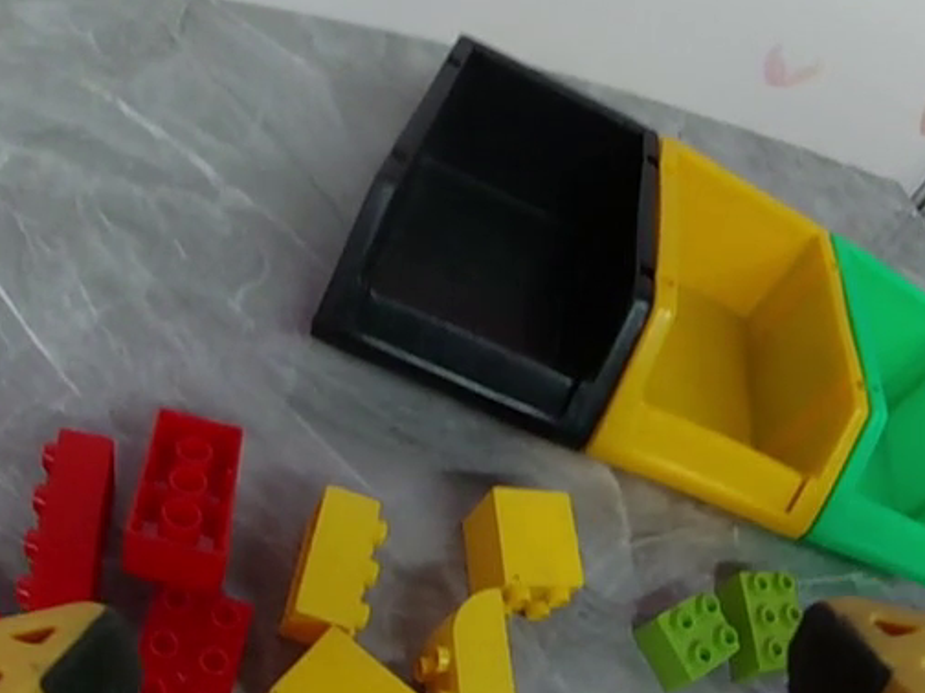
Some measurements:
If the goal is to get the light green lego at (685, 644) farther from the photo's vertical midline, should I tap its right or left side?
left
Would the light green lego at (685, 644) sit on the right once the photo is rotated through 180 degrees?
no
